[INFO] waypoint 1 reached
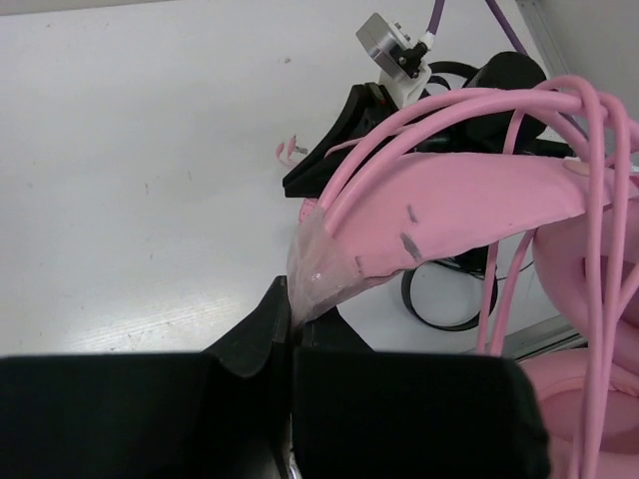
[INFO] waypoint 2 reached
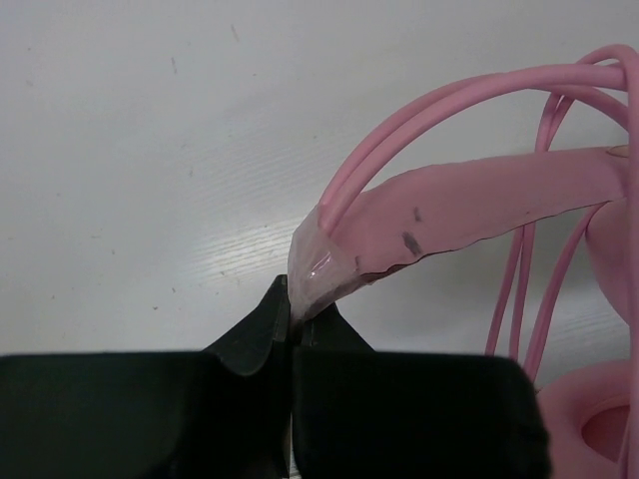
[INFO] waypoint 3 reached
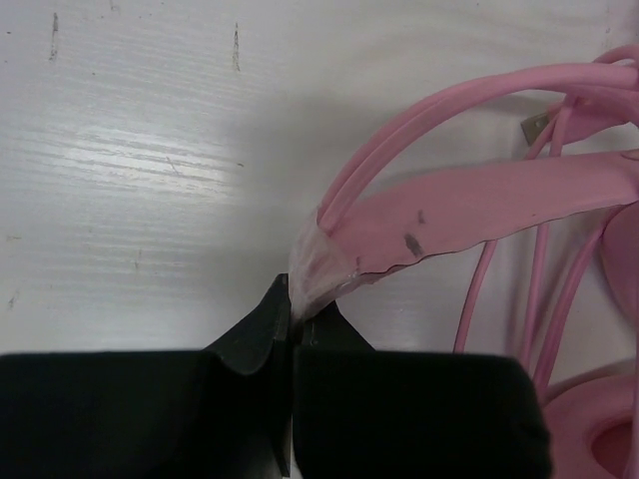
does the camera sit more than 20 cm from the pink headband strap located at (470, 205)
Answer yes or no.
No
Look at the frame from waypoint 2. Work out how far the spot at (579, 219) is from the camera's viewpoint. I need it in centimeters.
31.1 cm
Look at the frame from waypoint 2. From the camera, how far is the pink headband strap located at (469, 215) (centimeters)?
10.7 cm
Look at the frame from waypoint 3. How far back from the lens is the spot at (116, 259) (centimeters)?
15.7 cm
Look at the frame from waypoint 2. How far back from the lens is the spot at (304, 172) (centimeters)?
34.7 cm
